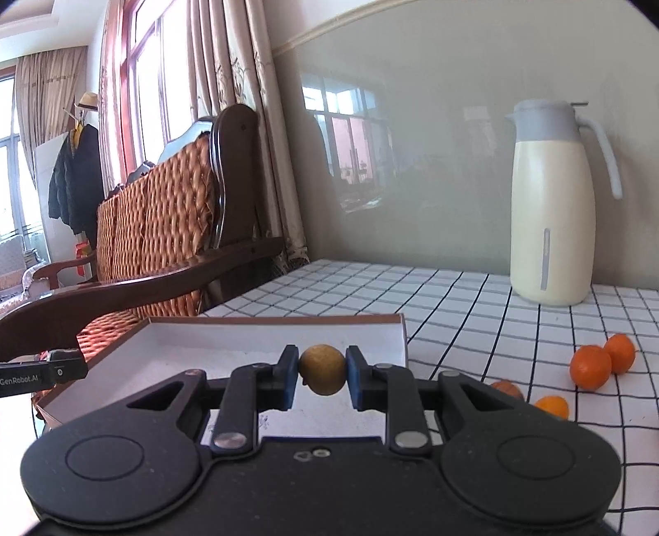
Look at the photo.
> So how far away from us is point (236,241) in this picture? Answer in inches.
26.0
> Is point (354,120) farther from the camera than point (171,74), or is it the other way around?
point (171,74)
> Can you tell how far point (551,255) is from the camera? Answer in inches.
12.0
